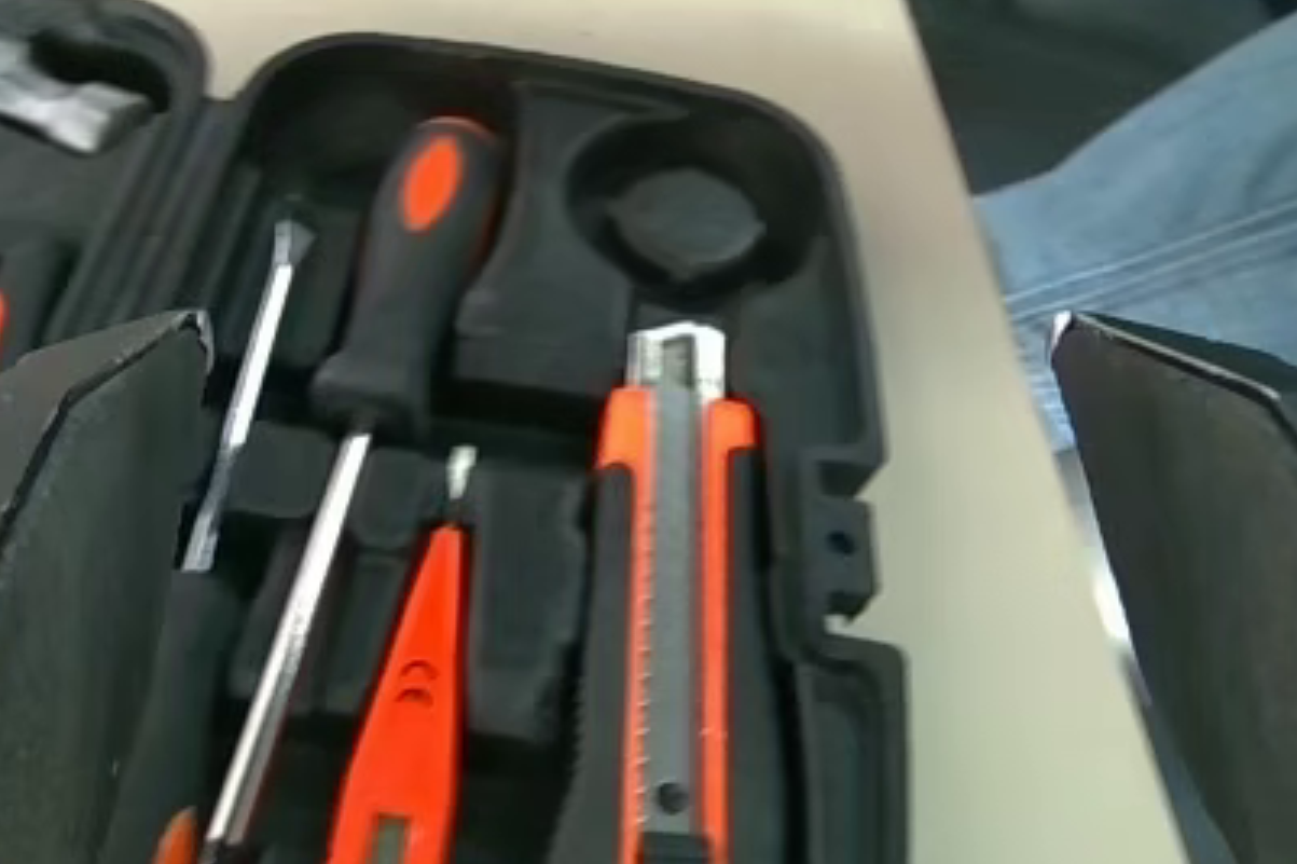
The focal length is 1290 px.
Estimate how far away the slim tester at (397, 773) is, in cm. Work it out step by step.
Real span ≈ 1.7 cm
Edge pixels: (349, 763), (457, 786)
Span in pixels = sqrt((457 - 349)^2 + (786 - 763)^2) = 110 px
Distance = focal length * real span / span in pixels = 1290 * 1.7 / 110 = 19.9 cm
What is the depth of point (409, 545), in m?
0.23
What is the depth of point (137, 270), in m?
0.25
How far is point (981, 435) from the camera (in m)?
0.28
